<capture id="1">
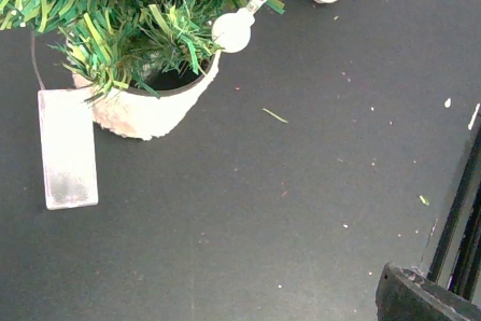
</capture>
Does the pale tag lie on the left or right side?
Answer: Left
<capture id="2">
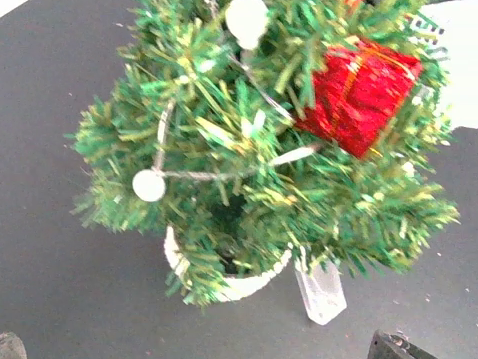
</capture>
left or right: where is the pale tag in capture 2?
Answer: Right
